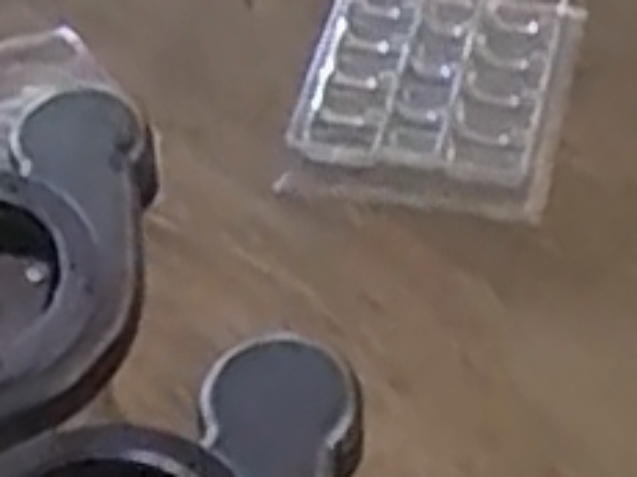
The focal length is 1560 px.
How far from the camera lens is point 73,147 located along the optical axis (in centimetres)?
62.1

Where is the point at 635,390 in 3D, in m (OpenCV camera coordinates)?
(0.151, 0.072, 0.733)

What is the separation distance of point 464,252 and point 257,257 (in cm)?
10.6

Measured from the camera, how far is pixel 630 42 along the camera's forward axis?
2.898 feet

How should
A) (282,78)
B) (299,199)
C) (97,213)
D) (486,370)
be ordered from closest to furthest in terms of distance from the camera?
(97,213) → (486,370) → (299,199) → (282,78)

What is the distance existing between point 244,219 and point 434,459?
0.173 m

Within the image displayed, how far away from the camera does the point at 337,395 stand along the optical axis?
0.534 meters

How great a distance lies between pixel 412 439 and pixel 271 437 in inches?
8.61

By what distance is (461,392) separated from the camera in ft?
2.438

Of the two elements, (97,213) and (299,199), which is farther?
(299,199)

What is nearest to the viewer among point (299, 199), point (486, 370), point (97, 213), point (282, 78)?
point (97, 213)

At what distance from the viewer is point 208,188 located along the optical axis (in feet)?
2.724

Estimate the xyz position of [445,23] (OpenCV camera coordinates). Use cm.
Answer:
(7.3, -12.4, 90.3)

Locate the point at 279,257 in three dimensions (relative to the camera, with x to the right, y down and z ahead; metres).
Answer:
(-0.019, 0.010, 0.798)

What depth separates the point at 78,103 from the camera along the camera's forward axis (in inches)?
24.80

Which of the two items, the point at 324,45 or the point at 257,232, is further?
the point at 324,45

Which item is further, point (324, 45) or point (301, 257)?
point (324, 45)

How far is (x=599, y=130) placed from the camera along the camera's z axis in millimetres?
838

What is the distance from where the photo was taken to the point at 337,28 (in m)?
0.923

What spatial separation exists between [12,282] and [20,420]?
6.3cm

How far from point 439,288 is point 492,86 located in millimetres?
141

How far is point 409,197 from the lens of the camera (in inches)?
32.61

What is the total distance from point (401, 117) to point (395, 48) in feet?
0.209
